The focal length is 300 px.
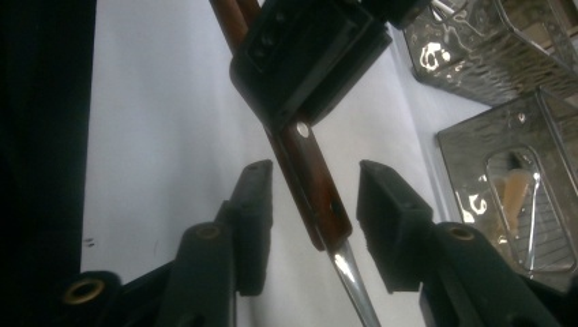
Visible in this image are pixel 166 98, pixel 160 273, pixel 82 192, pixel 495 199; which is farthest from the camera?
pixel 495 199

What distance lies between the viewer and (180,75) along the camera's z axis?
13.7 cm

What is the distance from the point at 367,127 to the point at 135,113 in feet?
0.473

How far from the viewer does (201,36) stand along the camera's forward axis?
151mm

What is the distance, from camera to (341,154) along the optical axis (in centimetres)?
18.1

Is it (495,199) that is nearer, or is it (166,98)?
(166,98)

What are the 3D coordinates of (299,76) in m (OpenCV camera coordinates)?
(0.003, -0.022, 0.075)

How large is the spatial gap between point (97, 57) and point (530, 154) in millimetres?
254

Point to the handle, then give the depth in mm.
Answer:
[310,177], 91 mm

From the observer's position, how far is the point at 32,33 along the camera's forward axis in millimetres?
108

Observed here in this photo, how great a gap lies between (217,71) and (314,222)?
3.85 inches

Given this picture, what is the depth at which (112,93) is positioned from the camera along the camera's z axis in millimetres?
118

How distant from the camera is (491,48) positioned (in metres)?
0.231

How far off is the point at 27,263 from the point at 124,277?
0.027 m

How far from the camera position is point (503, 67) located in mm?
262

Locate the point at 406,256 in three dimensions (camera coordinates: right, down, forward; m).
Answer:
(0.029, 0.023, 0.072)

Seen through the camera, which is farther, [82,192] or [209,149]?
[209,149]

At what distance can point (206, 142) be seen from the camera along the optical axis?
5.28 inches
